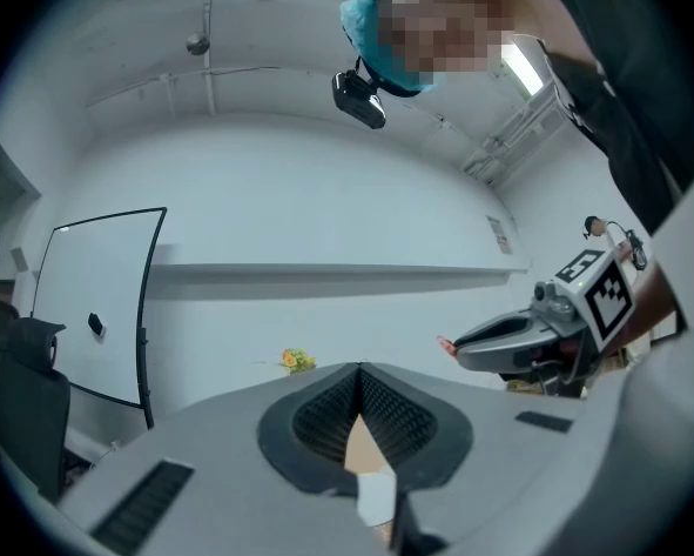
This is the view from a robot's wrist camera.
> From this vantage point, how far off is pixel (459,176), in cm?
196.9 cm from the camera.
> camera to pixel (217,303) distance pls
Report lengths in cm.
The camera is 85.5 cm from pixel (217,303).
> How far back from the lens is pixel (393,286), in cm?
120.4 cm from the camera.
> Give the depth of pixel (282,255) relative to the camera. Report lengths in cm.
Estimated at 89.9 cm.
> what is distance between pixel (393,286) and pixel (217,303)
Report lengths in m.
Best guess: 1.096 m.
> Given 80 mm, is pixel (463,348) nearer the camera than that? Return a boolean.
false
